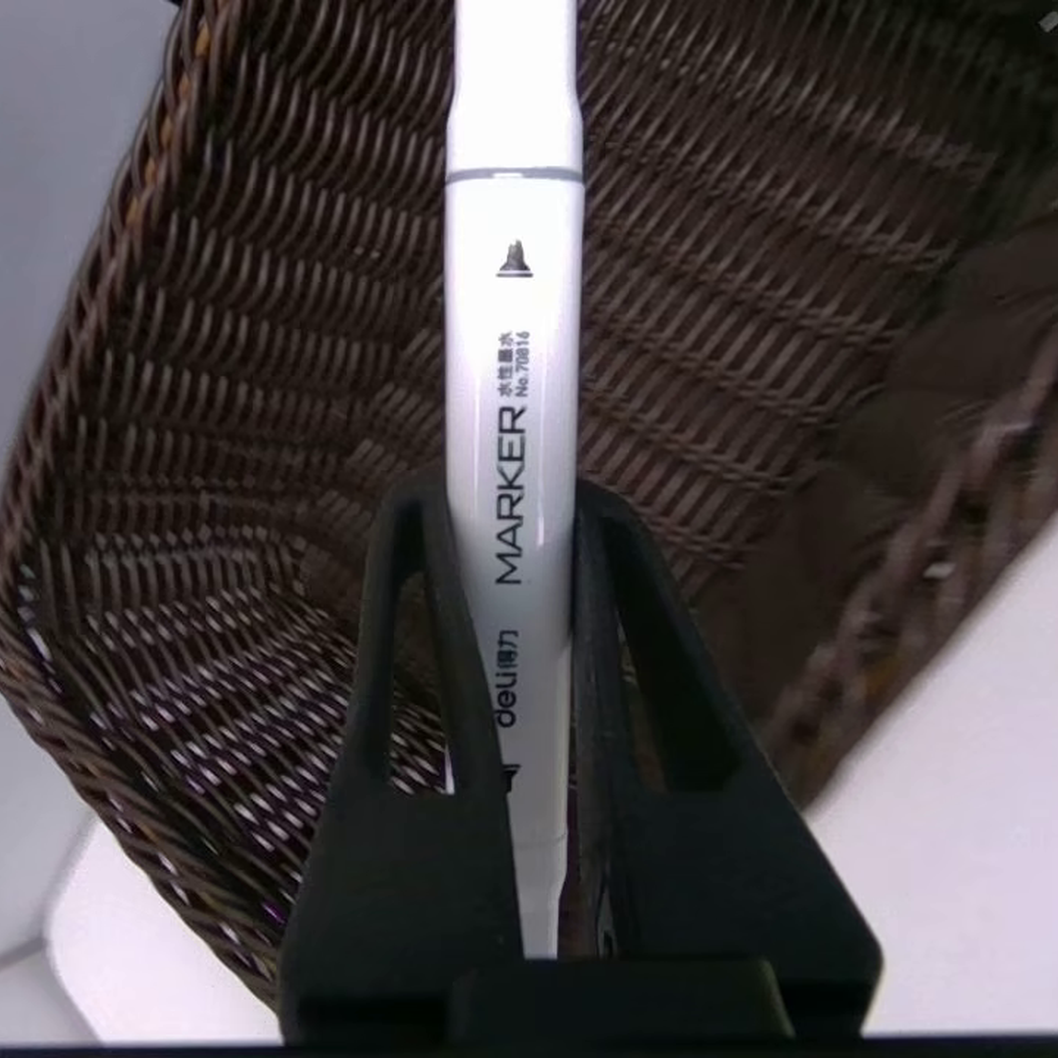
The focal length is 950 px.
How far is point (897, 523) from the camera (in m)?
0.151
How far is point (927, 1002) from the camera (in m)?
0.240
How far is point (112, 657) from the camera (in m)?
0.265
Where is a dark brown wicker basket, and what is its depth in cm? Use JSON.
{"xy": [947, 203], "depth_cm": 21.2}
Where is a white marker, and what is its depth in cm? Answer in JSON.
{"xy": [516, 127], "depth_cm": 13.2}
